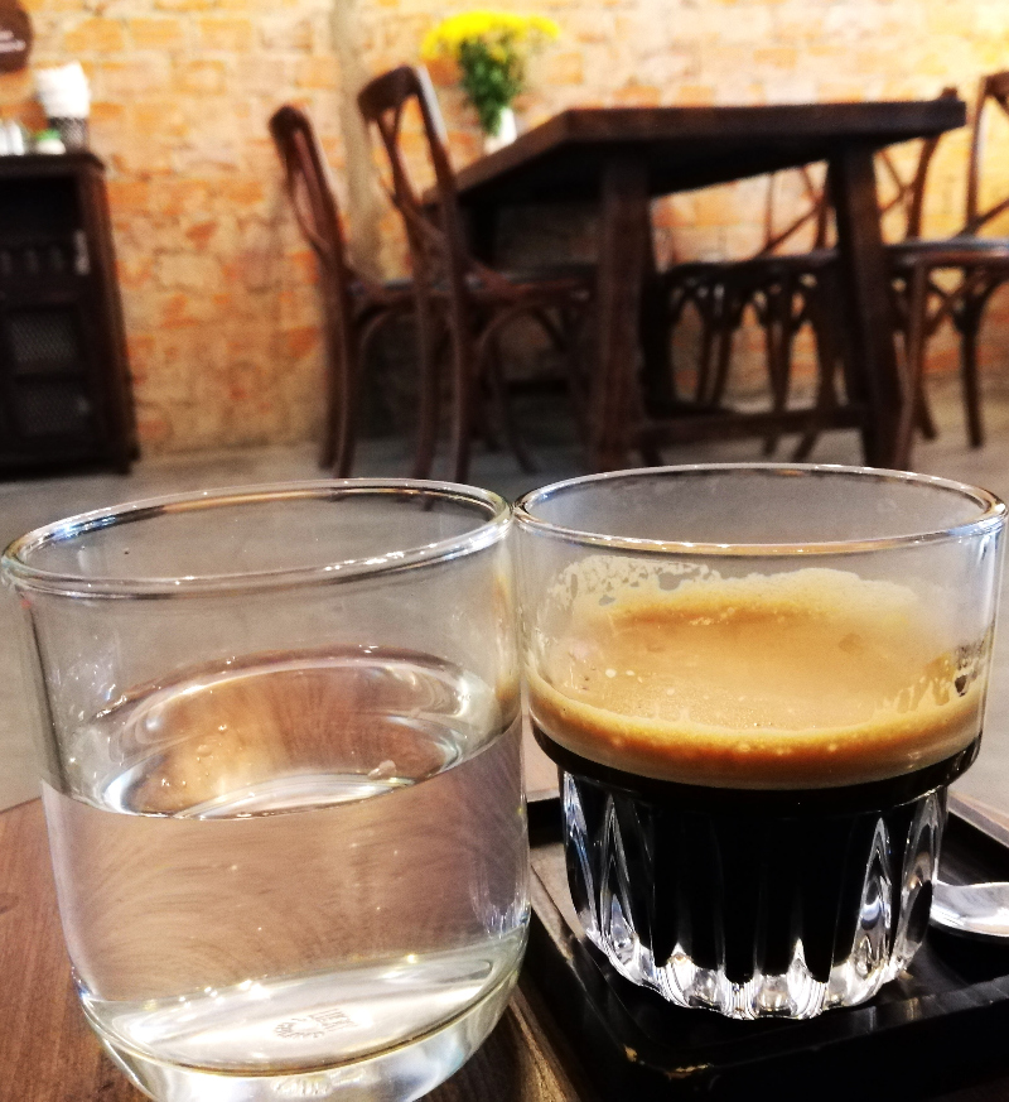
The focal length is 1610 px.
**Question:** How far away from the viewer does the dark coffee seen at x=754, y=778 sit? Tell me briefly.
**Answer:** Close to 25.7 cm.

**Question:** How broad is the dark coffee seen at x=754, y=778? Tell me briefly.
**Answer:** Just about 7.1 cm.

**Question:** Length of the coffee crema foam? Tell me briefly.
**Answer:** Somewhere around 7.3 cm.

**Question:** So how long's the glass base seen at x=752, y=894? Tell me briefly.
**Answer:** Approximately 5.9 cm.

